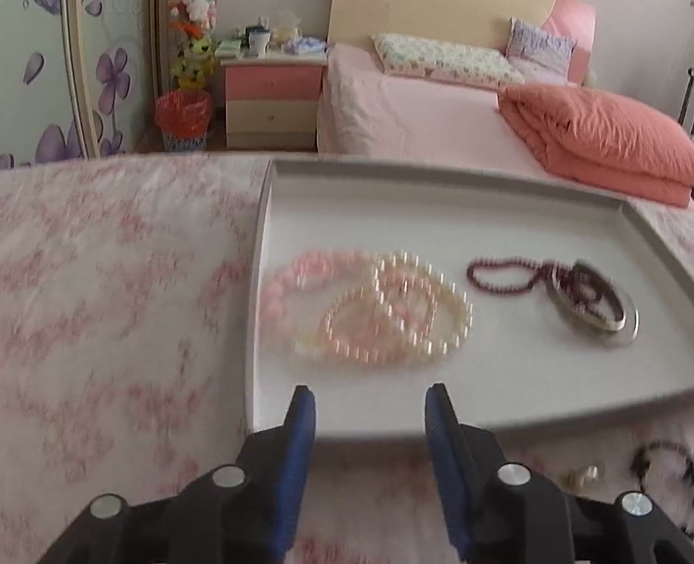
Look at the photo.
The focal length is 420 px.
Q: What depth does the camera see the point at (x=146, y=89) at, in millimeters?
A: 1743
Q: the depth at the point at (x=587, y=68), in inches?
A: 75.4
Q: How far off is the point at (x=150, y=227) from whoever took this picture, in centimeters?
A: 27.3
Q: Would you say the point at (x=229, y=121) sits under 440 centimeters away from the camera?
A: yes
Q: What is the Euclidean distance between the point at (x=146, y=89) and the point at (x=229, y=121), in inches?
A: 19.7
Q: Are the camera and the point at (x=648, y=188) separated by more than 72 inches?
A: no
